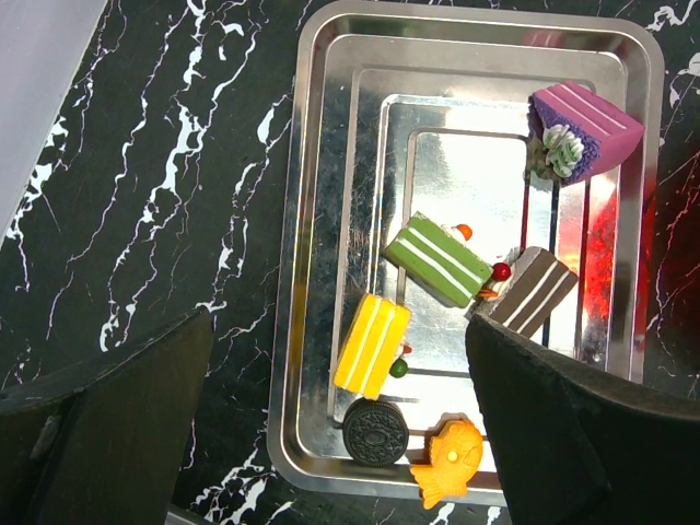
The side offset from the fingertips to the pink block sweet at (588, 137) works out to 6 inches right.
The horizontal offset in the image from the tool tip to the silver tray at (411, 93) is 2 inches right.
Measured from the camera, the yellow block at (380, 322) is 11 inches away.
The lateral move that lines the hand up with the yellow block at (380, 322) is 1 inch right.
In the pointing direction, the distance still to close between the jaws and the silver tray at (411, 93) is 8 inches.
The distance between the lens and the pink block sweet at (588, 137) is 10 inches.
